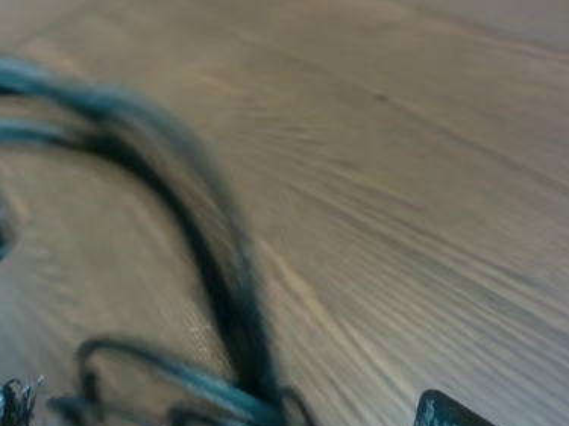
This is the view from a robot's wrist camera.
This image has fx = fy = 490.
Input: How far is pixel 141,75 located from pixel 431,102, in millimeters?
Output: About 382 millimeters apart.
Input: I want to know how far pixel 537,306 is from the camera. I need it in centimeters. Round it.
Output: 35 centimeters or so.
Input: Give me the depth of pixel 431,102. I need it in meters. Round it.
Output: Approximately 0.52 meters.
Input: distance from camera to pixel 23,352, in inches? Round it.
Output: Close to 15 inches.
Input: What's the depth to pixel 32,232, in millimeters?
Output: Roughly 489 millimeters.
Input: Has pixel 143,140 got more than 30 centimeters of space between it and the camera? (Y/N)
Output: Y
